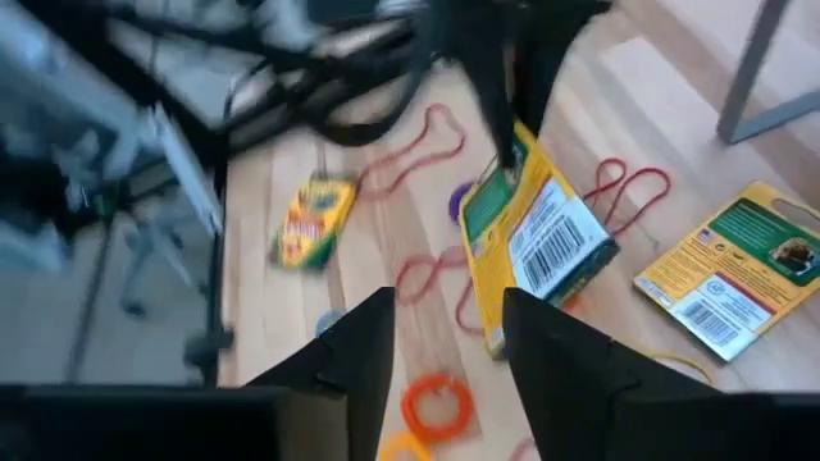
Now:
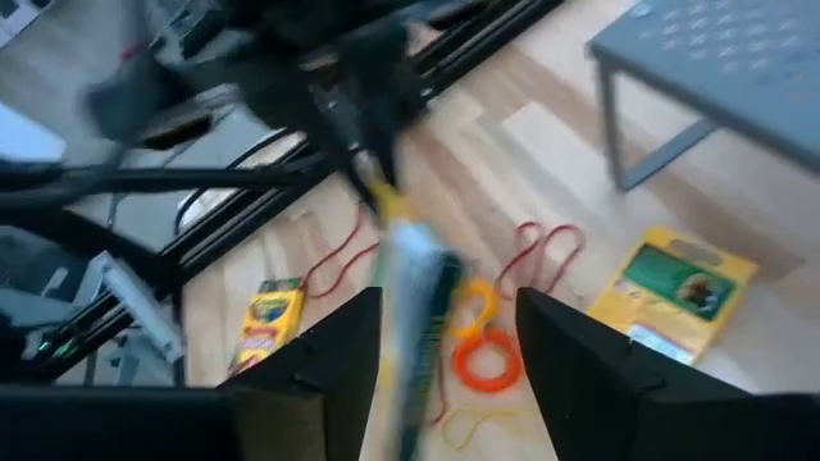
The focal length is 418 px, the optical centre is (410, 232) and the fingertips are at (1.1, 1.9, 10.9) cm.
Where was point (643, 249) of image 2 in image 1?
[739, 204]
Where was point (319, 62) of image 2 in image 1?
out of view
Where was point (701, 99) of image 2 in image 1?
out of view
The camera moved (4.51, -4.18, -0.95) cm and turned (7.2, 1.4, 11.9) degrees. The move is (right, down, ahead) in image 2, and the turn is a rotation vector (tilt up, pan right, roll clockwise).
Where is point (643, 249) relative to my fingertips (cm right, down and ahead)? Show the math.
Match in image 1: (739, 204)
Lens distortion: small
Without the rotation = (739, 204) rotated by (-7.2, -1.4, -11.9) degrees = (713, 192)
Shift in x = 713 − 643 = 70 px
Pixels from centre = 713 − 410 = 303 px
Depth = (focal length × move right − pixels from centre × move ahead) ÷ shift = (418 × 4.51 − 303 × (-0.95)) ÷ 70 = (1885.18 − (-287.85)) ÷ 70 = 2173.03 ÷ 70 = 31.0 cm
Right of the camera ≈ 17.4 cm
Down from the camera ≈ 1.3 cm
From the fingertips = (right, down, depth) − fingertips = (17.4, 1.3, 31.0) − (1.1, 1.9, 10.9) = (16.3, -0.6, 20.1) cm
Between the fingers? no
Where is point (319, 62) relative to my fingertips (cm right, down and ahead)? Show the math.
Match in image 1: out of view, so can't triangulate
Estimated depth ≈ 17.4 cm
Right of the camera = (x − centre x) × depth ÷ focal length = (319 − 410) × 17.4 ÷ 418 = -3.8 cm
Down from the camera = (y − centre y) × depth ÷ focal length = (62 − 232) × 17.4 ÷ 418 = -7.1 cm
From the fingertips = (right, down, depth) − fingertips = (-3.8, -7.1, 17.4) − (1.1, 1.9, 10.9) = (-4.9, -9.0, 6.5) cm
Between the fingers? no
